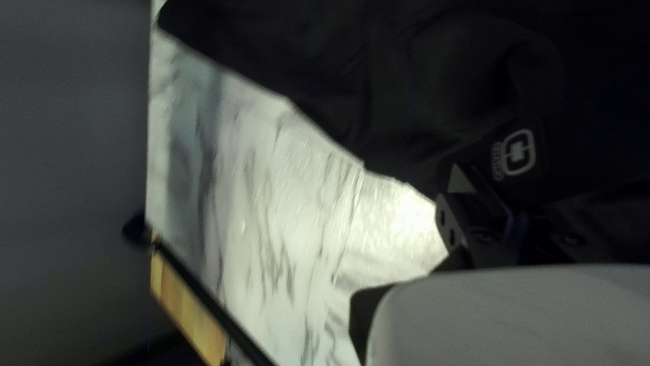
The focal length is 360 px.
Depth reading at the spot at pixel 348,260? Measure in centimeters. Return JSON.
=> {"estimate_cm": 37.7}
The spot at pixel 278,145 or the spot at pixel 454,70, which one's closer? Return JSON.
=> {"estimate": "spot at pixel 454,70"}
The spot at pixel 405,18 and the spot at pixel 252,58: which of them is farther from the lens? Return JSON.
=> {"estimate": "spot at pixel 252,58"}
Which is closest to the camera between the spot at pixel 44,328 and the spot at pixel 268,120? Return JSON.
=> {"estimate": "spot at pixel 268,120"}
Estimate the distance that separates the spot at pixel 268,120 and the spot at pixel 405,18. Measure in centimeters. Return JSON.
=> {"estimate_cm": 22.1}
